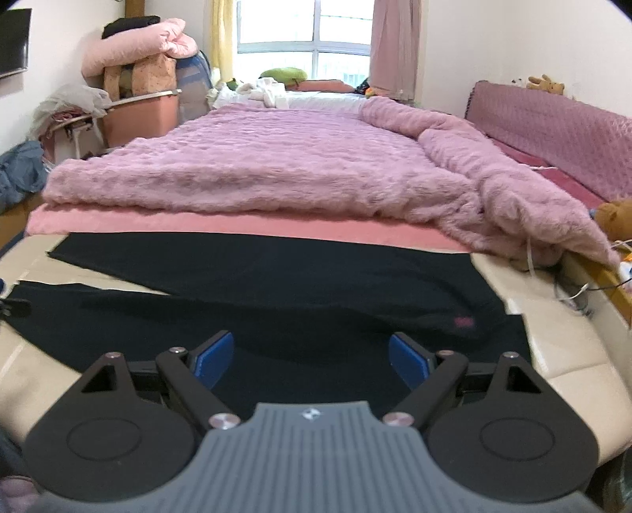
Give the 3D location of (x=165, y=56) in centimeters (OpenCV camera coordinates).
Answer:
(-100.5, -143.2, 144.6)

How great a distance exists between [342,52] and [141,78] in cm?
181.7

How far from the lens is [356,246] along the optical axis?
0.528 m

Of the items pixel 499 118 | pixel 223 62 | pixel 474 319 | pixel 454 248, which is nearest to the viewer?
pixel 474 319

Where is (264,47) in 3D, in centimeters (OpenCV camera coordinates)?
(-45.5, -206.2, 220.2)

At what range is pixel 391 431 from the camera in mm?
52

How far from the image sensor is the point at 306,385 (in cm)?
30.4

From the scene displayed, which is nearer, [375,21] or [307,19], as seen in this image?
[375,21]

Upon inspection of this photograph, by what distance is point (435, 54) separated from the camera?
5.745 ft

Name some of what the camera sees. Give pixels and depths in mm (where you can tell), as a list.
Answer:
- small pink label (463, 321): 373 mm
- big fluffy pink blanket (276, 165): 597 mm
- bed (568, 356)
- flat pink sheet (237, 225): 565 mm
- black pants (316, 284): 437 mm

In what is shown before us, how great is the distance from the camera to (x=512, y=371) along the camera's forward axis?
2.92 inches

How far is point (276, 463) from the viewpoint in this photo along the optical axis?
0.044 metres

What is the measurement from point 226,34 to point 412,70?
1.674 m

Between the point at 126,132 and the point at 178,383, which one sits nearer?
the point at 178,383

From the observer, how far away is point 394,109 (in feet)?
4.510

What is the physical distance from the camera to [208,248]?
48.2 cm

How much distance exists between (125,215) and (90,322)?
339 mm

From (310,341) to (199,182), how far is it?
16.01 inches
